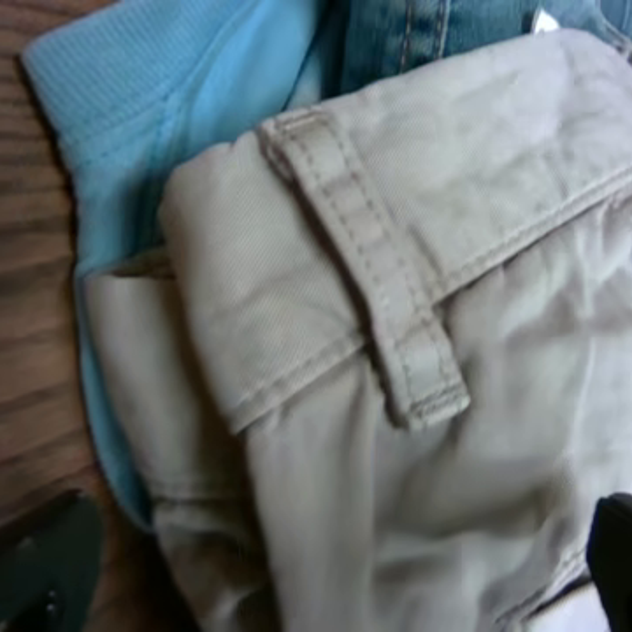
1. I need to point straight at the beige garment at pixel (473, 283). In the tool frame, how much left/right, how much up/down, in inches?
Move 0.9in right and 1.4in up.
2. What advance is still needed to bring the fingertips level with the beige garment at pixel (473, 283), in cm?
Roughly 1.8cm.
